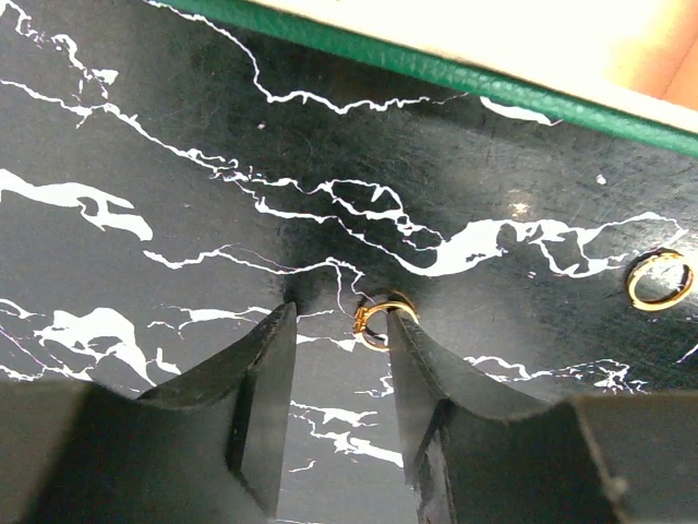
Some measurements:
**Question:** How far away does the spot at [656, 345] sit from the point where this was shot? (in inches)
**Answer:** About 6.0in.

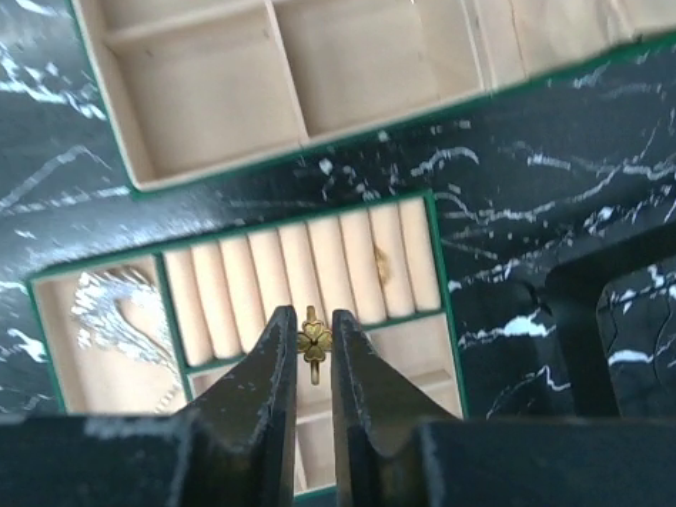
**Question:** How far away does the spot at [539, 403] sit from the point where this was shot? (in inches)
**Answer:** About 13.9in.

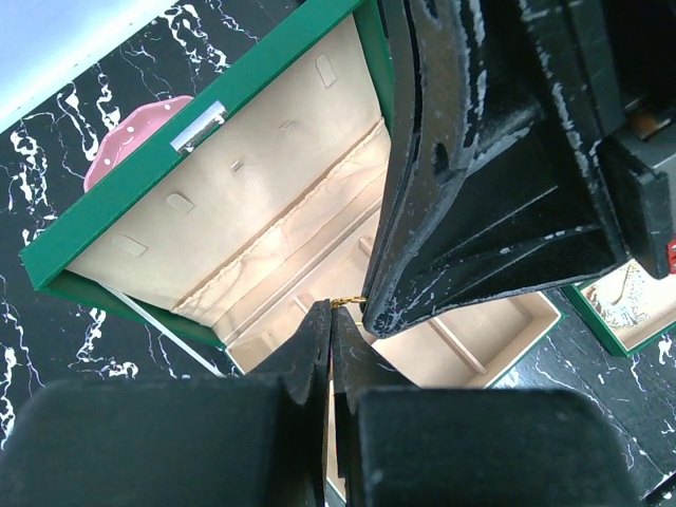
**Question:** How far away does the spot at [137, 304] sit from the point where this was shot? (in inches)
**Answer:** About 10.7in.

